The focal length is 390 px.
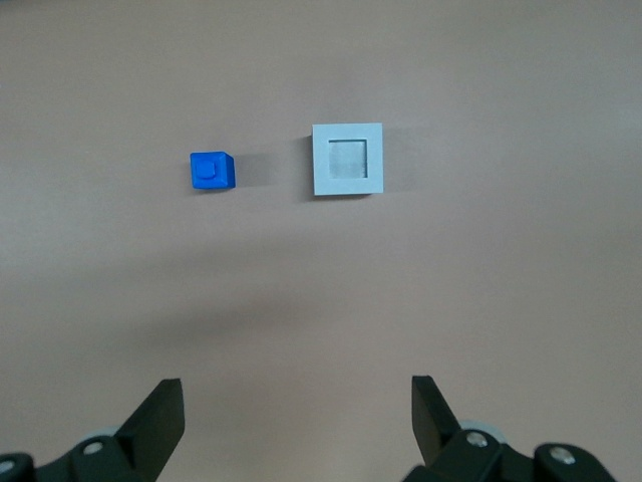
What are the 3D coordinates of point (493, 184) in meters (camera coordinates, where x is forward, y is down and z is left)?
(0.594, -0.089, -0.258)

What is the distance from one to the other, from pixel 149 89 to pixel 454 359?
2.034ft

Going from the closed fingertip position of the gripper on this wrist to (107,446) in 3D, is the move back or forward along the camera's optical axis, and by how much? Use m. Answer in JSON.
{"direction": "back", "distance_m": 0.054}

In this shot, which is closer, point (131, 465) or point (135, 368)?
point (131, 465)

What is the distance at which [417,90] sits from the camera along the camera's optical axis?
0.572 m

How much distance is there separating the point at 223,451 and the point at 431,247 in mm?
465

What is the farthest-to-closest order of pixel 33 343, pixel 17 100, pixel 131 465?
pixel 33 343 > pixel 17 100 > pixel 131 465

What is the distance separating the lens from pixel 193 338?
0.594 m

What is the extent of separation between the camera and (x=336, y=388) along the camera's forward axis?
2.017ft

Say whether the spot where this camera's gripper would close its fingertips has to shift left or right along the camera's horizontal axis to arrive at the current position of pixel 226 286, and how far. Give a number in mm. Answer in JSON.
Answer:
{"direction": "left", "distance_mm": 141}

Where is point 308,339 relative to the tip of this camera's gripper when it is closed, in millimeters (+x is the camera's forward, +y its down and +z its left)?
(449, 100, 17)

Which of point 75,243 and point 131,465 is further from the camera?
point 75,243

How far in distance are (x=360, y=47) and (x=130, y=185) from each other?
392 millimetres

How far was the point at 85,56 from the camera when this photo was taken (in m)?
0.542

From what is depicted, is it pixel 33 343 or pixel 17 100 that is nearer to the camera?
pixel 17 100

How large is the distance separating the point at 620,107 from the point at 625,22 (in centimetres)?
12.4

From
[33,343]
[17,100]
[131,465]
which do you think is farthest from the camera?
[33,343]

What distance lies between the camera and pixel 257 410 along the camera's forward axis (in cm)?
61.2

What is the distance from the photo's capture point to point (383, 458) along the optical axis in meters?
0.634

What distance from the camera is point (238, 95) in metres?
0.560

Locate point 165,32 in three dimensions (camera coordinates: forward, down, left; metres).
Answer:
(0.544, -0.297, 0.228)

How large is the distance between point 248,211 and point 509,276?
421 mm

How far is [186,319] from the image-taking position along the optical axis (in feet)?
1.937

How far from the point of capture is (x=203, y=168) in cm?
49.3

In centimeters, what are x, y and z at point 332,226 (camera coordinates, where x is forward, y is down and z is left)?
(58.8, -2.3, -1.1)

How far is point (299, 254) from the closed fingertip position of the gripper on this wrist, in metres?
0.437

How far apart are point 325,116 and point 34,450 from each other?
682mm
